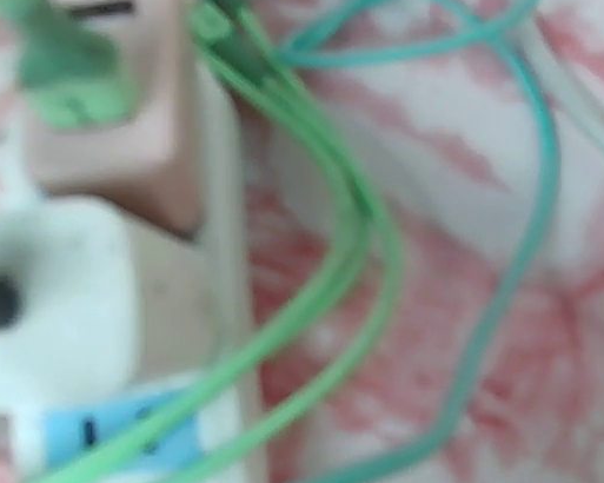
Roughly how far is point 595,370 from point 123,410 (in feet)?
0.349

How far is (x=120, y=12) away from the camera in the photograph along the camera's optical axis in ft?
0.401

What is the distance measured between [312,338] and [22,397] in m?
0.093

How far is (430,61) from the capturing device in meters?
0.195

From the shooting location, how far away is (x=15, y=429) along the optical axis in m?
0.154

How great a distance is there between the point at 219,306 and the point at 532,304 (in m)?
0.075

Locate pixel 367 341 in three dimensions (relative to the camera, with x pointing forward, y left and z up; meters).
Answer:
(0.170, -0.014, -0.021)

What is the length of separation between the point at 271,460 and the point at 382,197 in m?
0.067

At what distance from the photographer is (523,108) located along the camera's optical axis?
190 millimetres

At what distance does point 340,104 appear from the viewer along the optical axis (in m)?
0.195

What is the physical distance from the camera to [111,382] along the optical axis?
0.315 ft

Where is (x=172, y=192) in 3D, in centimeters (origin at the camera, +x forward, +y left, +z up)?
(12.7, 2.1, 0.8)

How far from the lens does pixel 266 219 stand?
7.43 inches

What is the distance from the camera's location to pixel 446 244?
18.3 cm

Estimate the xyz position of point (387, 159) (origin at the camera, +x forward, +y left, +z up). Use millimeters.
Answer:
(190, -21, 20)

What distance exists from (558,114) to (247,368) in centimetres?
10.0

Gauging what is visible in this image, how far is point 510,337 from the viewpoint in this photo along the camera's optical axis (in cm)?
17.7

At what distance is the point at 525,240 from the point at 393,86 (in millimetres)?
51

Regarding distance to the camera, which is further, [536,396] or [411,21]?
[411,21]
